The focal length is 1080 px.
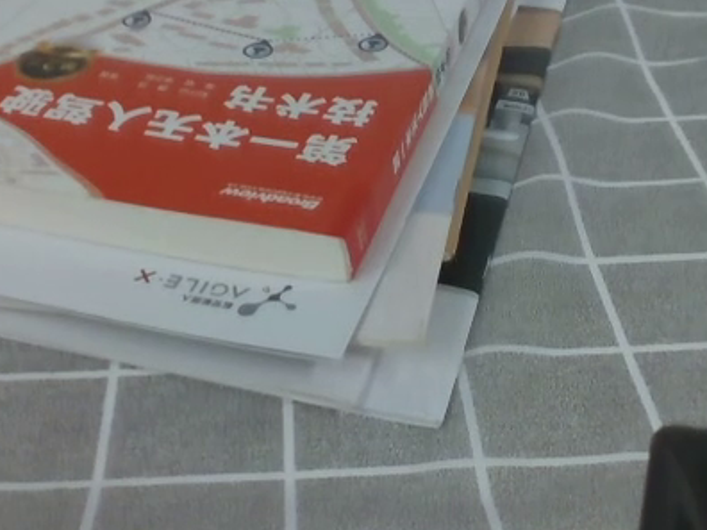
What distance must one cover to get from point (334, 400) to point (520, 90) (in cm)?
17.4

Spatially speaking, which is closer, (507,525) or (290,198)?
(507,525)

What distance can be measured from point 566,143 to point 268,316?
14.8 cm

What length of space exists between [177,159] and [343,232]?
0.064 meters

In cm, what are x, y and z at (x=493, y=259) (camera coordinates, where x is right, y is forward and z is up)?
(4.4, 34.4, 0.2)

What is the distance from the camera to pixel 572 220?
35.9 centimetres

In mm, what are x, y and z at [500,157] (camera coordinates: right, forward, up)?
(52, 382, 38)

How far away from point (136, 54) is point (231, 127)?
61mm

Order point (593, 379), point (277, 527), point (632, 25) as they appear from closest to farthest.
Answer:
1. point (277, 527)
2. point (593, 379)
3. point (632, 25)

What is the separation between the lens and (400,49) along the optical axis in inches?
15.02

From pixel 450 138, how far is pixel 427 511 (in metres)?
0.145

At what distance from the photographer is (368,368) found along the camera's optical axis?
30.2 centimetres

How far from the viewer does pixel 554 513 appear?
0.883 feet

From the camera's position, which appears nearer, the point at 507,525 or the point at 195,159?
the point at 507,525

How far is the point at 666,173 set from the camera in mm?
378

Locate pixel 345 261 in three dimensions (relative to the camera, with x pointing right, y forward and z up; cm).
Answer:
(-0.2, 30.5, 0.1)

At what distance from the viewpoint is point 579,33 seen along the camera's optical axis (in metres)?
0.454

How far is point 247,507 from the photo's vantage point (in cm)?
27.0

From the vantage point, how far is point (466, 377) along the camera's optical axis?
0.304 meters

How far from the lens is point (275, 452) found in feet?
0.930

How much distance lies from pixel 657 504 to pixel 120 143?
0.259 m

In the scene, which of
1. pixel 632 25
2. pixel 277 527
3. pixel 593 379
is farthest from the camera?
pixel 632 25

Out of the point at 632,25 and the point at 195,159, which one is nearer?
the point at 195,159
